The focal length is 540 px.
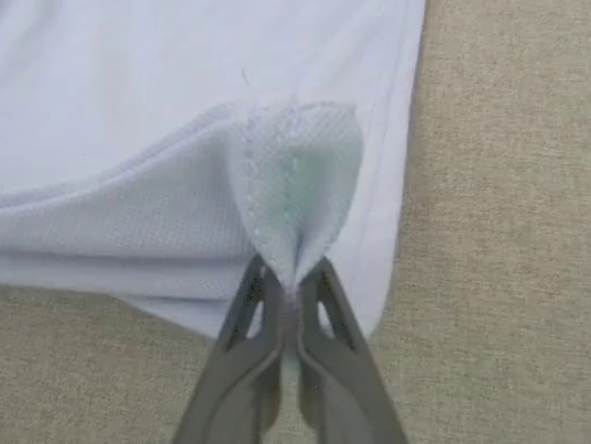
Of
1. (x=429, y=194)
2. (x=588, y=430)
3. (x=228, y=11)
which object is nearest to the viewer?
(x=588, y=430)

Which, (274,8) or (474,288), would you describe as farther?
(274,8)

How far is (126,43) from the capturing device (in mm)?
273

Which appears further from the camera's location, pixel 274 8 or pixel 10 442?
pixel 274 8

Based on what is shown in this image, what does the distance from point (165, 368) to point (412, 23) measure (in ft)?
0.681

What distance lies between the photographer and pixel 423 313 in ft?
0.681

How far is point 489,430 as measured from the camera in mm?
188

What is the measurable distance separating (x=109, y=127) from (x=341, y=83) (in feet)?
0.358

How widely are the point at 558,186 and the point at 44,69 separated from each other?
24.7cm

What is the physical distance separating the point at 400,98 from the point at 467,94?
33 mm

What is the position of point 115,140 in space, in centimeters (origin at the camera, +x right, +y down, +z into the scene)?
(-7.9, -3.6, 23.6)

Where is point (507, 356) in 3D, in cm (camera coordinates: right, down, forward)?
(7.6, 4.8, 19.8)

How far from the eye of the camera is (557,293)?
0.206 m

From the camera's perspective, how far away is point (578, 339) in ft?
0.650

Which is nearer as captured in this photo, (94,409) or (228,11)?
(94,409)

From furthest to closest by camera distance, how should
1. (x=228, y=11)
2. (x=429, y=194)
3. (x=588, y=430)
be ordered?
(x=228, y=11) > (x=429, y=194) > (x=588, y=430)

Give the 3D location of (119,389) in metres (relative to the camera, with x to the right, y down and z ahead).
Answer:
(-0.066, 0.063, 0.206)

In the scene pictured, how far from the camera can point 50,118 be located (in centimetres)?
24.7

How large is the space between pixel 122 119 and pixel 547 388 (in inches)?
7.98

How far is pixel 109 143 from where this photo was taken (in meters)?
0.235

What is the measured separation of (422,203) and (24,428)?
0.582 feet

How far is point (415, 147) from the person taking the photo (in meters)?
0.242

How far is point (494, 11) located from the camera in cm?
29.1
